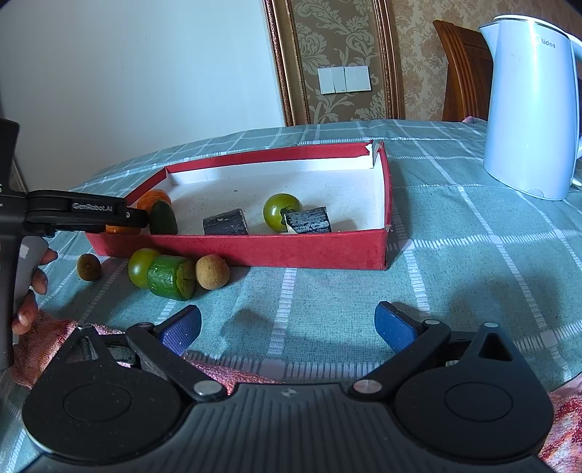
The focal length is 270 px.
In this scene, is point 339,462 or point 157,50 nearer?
point 339,462

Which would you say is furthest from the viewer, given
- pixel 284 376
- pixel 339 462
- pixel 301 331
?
pixel 301 331

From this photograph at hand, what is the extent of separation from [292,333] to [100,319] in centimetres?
16.5

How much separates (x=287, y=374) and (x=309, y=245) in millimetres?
86

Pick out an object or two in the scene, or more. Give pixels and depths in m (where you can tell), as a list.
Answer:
- box [255,250]: 0.197 m
- white kettle [531,109]
- green cucumber chunk [170,277]: 0.177 m
- green tomato [140,267]: 0.193 m
- pink cloth [35,329]

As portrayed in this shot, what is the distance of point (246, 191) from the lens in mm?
325

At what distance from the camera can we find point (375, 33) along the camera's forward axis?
26.39 inches

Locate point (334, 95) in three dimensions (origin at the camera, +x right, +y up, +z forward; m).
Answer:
(0.149, 0.476, 0.783)

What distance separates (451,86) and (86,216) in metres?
1.113

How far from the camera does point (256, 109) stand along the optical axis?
0.856 m

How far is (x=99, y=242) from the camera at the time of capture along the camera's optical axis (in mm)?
249

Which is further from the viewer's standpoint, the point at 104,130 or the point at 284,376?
the point at 104,130

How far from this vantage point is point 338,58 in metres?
0.714

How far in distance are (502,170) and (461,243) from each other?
176 millimetres

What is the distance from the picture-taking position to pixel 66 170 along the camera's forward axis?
844 mm

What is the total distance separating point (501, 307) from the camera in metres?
0.135

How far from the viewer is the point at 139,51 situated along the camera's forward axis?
26.40 inches

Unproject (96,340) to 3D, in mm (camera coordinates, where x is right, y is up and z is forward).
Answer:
(-64, -33, 70)
